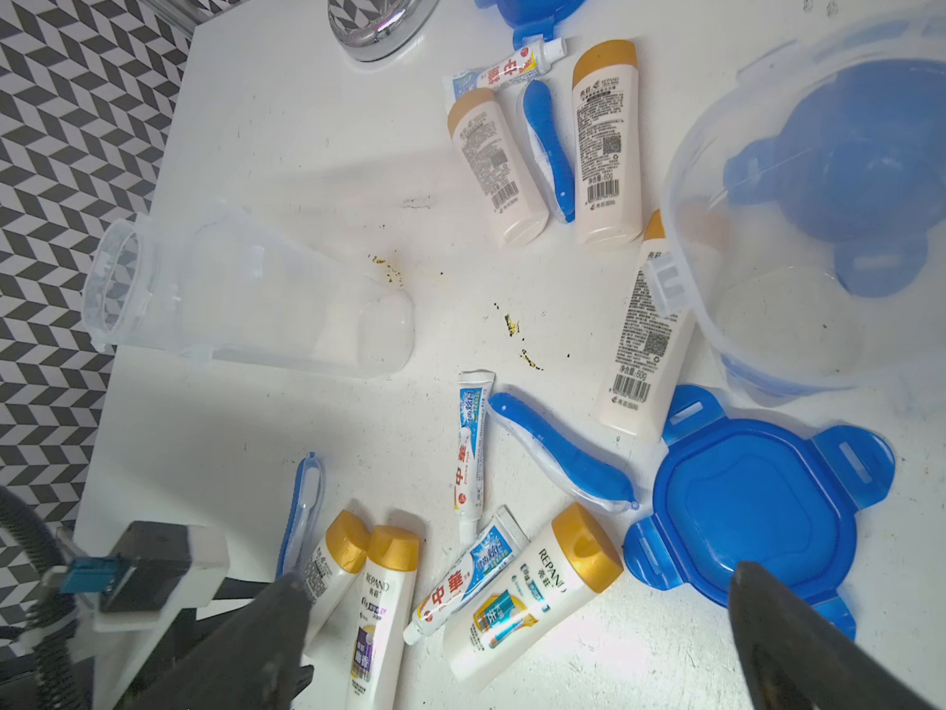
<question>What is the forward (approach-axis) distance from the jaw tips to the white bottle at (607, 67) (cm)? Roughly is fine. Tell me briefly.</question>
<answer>The white bottle at (607, 67) is 24 cm ahead.</answer>
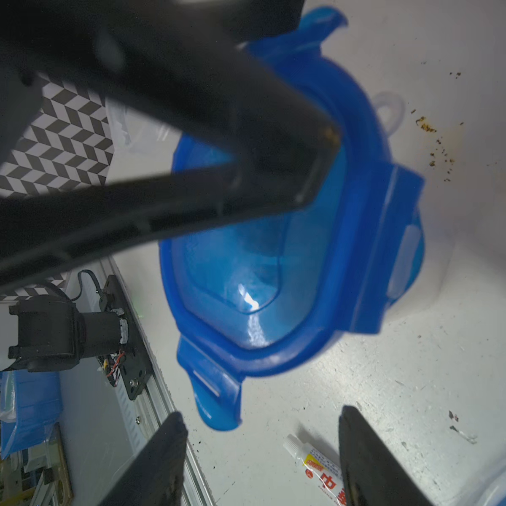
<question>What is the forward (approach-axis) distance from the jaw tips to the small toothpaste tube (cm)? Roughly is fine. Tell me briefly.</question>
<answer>The small toothpaste tube is 6 cm ahead.</answer>
